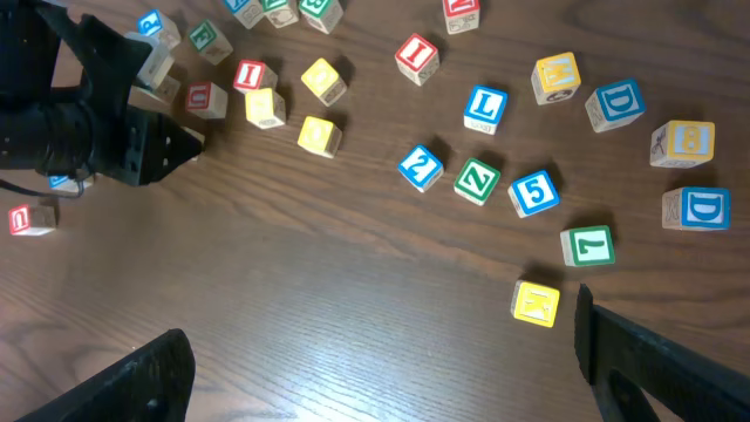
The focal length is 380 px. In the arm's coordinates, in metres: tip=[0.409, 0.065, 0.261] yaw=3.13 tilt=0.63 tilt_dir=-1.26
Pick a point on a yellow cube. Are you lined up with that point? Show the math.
Yellow cube: pixel (534, 303)
Spot straight below the gripper: (436, 293)
Error right in the picture ≈ 0.080 m
Error up in the picture ≈ -0.004 m
Picture right, in the arm's axes = (cos(yaw), sin(yaw)) = (cos(3.13), sin(3.13)) = (-1.000, 0.012)
Picture up, in the arm's axes = (-sin(yaw), cos(yaw)) = (-0.012, -1.000)
Move = error right × picture right + error up × picture up = 0.080 × (-1.000, 0.012) + (-0.004) × (-0.012, -1.000) = (-0.080, 0.005) m
Goal = tip + move = (0.409, 0.065) + (-0.080, 0.005) = (0.329, 0.070) m
Length of the move = √((-0.080)² + 0.005²) = 0.080 m
Lined up (within 0.02 m)? 0.080 ≥ 0.02, so no
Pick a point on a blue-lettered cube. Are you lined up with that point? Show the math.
Blue-lettered cube: pixel (420, 168)
Spot straight below the gripper: (436, 293)
Error right in the picture ≈ -0.010 m
Error up in the picture ≈ 0.111 m
Picture right, in the arm's axes = (cos(yaw), sin(yaw)) = (cos(3.13), sin(3.13)) = (-1.000, 0.012)
Picture up, in the arm's axes = (-sin(yaw), cos(yaw)) = (-0.012, -1.000)
Move = error right × picture right + error up × picture up = -0.010 × (-1.000, 0.012) + 0.111 × (-0.012, -1.000) = (0.009, -0.111) m
Goal = tip + move = (0.409, 0.065) + (0.009, -0.111) = (0.418, -0.046) m
Length of the move = √(0.009² + (-0.111)²) = 0.111 m
Lined up (within 0.02 m)? 0.111 ≥ 0.02, so no
